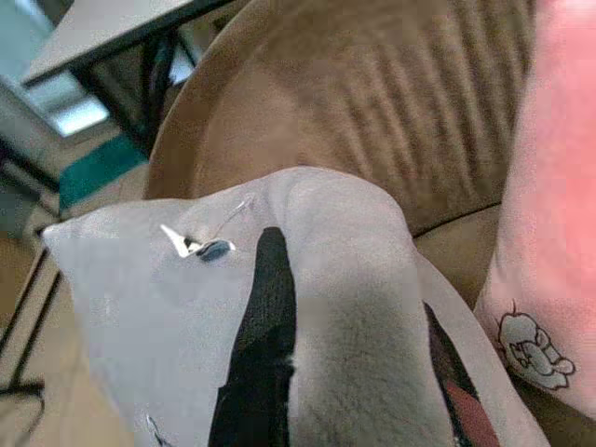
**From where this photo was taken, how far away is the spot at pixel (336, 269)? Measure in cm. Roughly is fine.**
The camera is 7 centimetres from the spot at pixel (336, 269).

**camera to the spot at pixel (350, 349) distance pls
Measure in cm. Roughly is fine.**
About 6 centimetres.

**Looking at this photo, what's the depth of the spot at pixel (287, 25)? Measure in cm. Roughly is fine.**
Roughly 41 centimetres.

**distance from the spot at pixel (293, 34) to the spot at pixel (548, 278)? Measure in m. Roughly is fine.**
Roughly 0.35 metres in a straight line.

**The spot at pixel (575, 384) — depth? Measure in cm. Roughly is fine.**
Roughly 35 centimetres.

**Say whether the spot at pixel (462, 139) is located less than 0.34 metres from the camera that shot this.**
no

